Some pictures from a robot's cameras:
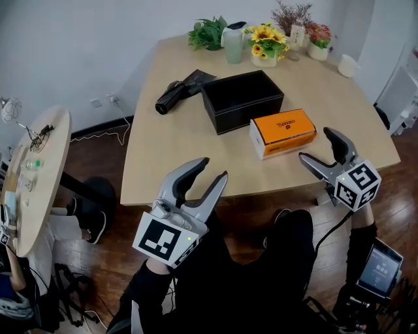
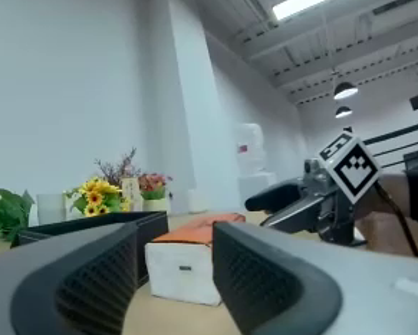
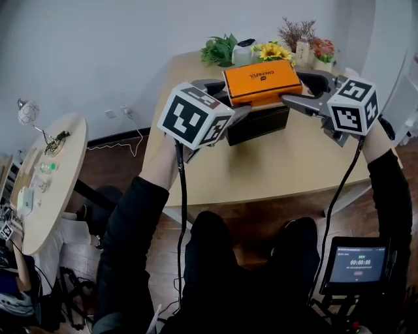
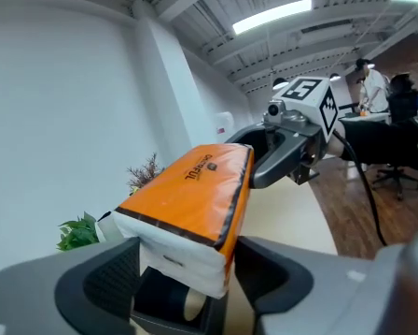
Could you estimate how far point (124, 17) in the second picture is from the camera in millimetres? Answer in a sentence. I'd estimate 1316 millimeters.
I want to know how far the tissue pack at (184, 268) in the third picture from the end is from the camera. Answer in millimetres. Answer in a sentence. It's 238 millimeters away.
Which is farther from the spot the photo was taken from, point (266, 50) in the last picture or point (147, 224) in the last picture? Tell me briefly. Point (266, 50) in the last picture.
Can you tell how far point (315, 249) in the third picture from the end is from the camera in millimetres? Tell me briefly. 76 millimeters or so.
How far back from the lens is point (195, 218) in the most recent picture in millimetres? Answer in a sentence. It's about 75 millimeters away.
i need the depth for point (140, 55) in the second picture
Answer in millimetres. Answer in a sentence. Point (140, 55) in the second picture sits about 1436 millimeters away.
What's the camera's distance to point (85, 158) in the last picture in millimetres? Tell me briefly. About 649 millimeters from the camera.
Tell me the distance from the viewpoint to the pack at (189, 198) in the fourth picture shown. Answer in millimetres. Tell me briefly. 90 millimeters or so.
